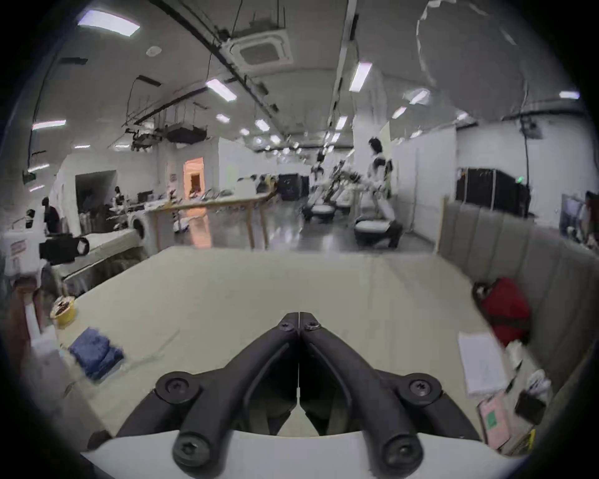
Depth estimate for the surface at (343, 288), please. (Unit: feet) Round it. 2 feet
Which is further into the scene, the surface at (420, 163) or the surface at (216, 178)? The surface at (216, 178)
Can you tell how far the surface at (157, 168) is from the camera? (Unit: feet) Round it. 19 feet
The surface at (176, 349) or the surface at (192, 241), which one's closer? The surface at (176, 349)
From the surface at (343, 288), how far is the surface at (176, 349)? (Unit: feet) Round it. 2 feet
Find out if the surface at (397, 353) is farther than 0.59 feet from the camera Yes
